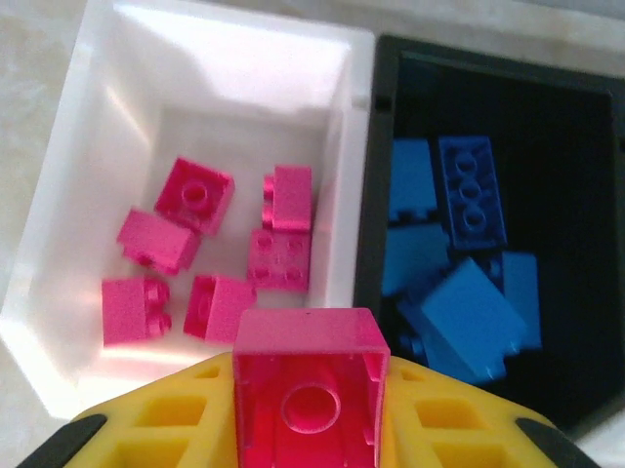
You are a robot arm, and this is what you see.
- Figure out whether the blue lego at pixel (467, 177) or the pink brick at pixel (311, 366) is nearer the camera.
= pink brick
- What's the distance from my viewpoint to the blue brick at pixel (415, 253), in centimeters?
= 19.5
- What's the depth to the black container, in centimeters?
= 18.7
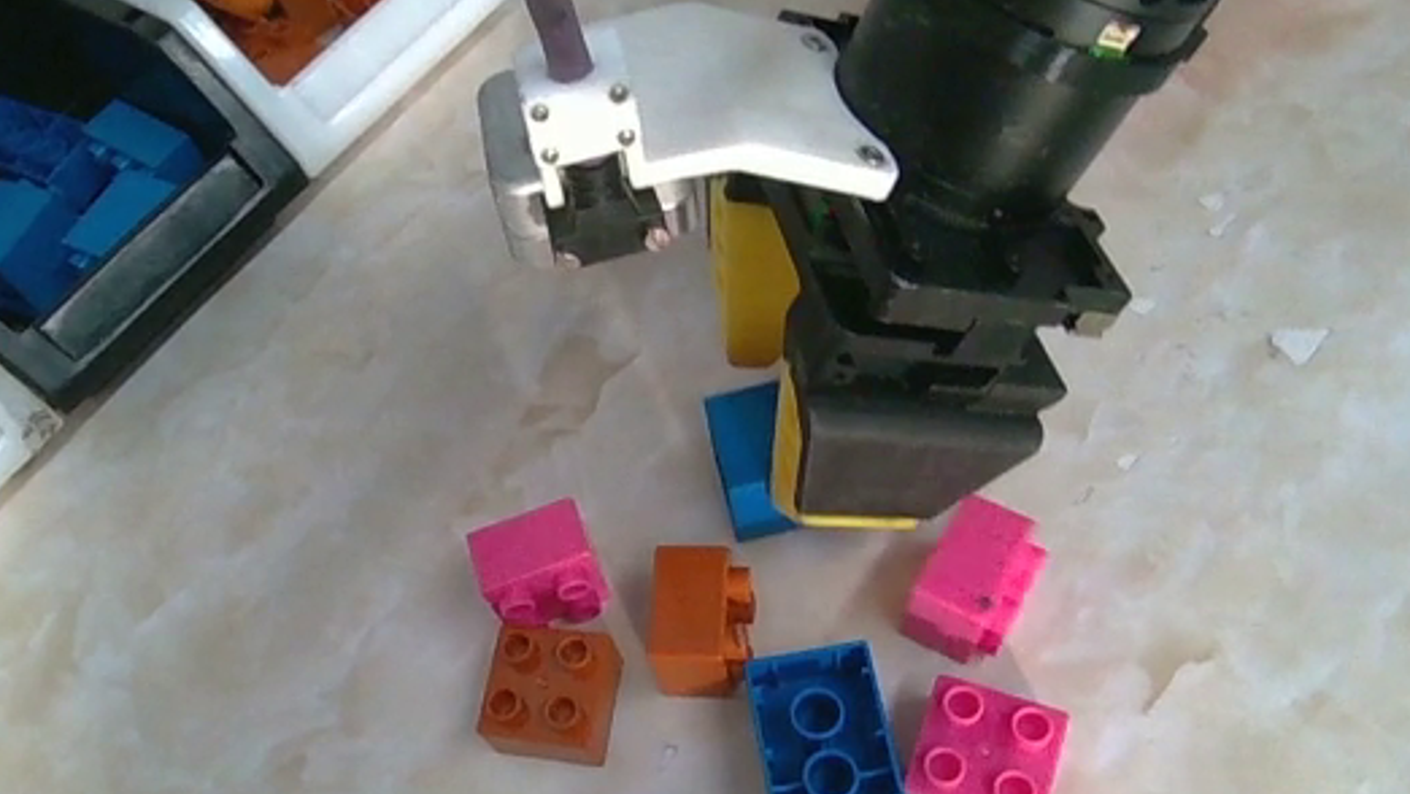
- What's the distance from my viewpoint to the pink brick at pixel (981, 773), in centimeters?
= 25.0
- What's the depth to the orange-brown brick at pixel (549, 695), in centimeters?
= 28.2
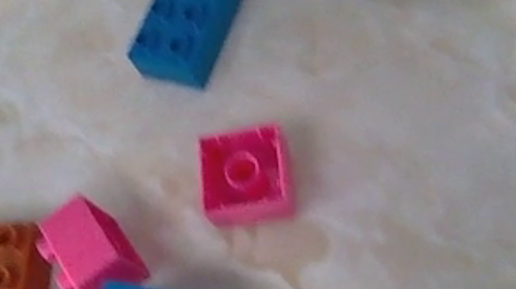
- What's the distance from my viewpoint to the small pink studded plastic brick at pixel (247, 174), in centimeters?
= 26.4
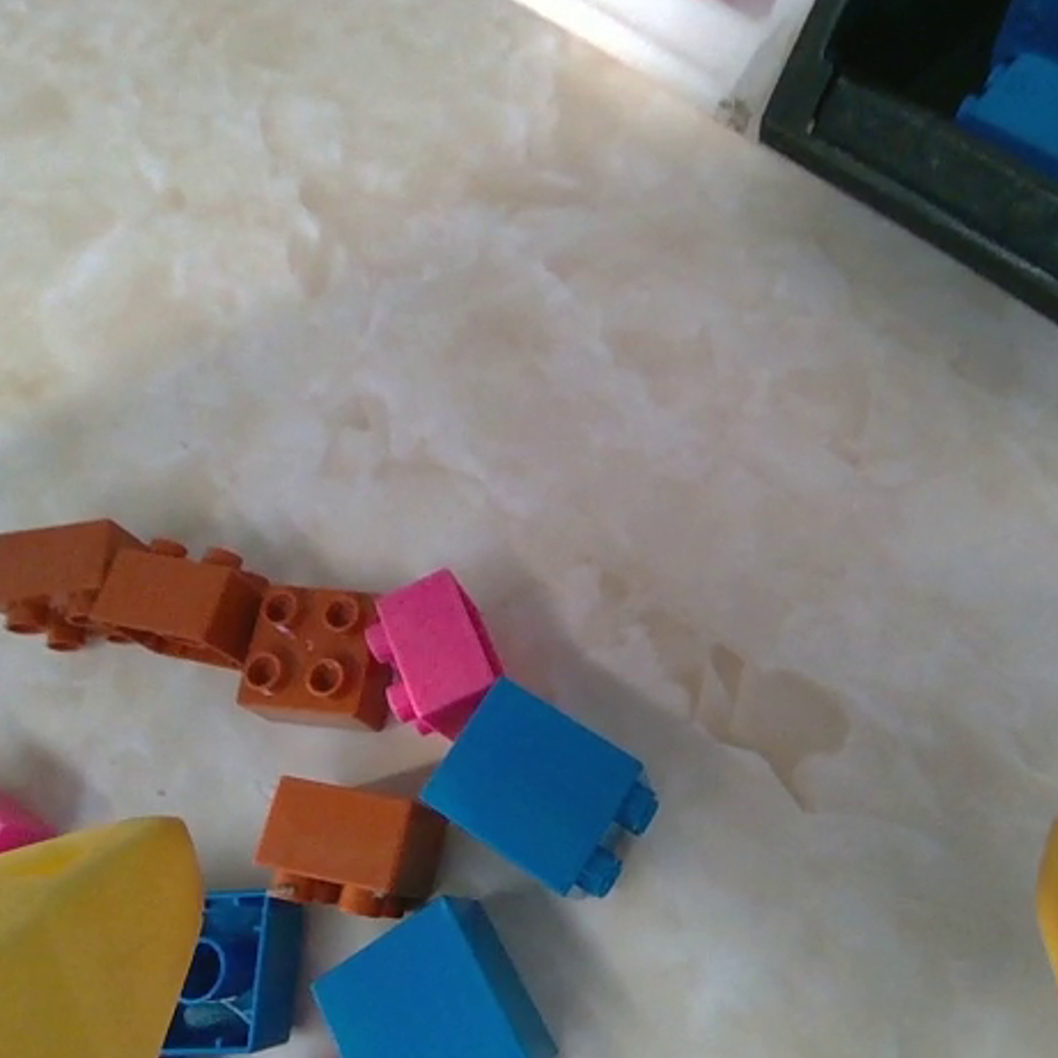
- What's the distance from my viewpoint to the blue lego at pixel (531, 781), in centimeters?
= 19.4
